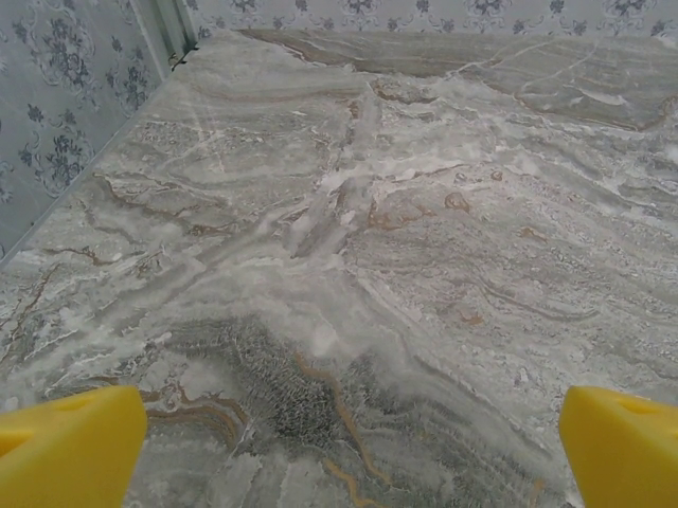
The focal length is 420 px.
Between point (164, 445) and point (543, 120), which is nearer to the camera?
point (164, 445)

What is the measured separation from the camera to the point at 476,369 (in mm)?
169

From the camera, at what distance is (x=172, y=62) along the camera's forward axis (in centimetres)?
44.0

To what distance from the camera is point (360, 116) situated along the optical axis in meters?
0.29

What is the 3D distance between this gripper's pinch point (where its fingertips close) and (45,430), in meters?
0.06

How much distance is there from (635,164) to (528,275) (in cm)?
11.5

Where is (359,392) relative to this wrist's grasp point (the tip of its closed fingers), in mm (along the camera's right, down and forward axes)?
(5, 20, 73)

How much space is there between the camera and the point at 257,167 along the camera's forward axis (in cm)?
26.4

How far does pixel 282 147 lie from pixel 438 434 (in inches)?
7.83

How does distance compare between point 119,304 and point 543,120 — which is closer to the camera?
point 119,304

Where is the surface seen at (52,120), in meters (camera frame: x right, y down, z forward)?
(-0.228, -0.105, 0.321)

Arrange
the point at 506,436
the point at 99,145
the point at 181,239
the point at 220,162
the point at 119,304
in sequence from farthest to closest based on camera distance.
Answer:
the point at 99,145, the point at 220,162, the point at 181,239, the point at 119,304, the point at 506,436

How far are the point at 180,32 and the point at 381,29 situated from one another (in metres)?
0.21

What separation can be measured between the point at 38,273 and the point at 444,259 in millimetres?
212

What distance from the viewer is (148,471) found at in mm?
152

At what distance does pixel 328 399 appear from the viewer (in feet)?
0.54

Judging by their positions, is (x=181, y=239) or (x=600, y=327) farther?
(x=181, y=239)

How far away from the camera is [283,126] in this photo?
29.2 centimetres

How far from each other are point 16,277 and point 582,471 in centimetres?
26.0

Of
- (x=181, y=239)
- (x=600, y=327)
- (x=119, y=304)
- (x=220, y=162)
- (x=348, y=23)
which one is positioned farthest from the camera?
(x=348, y=23)

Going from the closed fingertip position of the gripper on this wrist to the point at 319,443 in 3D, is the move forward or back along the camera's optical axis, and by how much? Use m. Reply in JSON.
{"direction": "forward", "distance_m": 0.061}

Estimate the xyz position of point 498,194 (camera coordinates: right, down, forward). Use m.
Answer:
(0.087, -0.034, 0.234)

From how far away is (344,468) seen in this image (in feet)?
0.49

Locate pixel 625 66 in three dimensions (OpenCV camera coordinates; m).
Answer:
(0.216, -0.145, 0.316)

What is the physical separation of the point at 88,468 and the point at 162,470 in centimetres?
8.8

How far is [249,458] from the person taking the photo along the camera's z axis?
15.2cm

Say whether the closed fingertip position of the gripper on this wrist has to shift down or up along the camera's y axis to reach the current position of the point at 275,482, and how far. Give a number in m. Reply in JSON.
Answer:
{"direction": "down", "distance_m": 0.046}
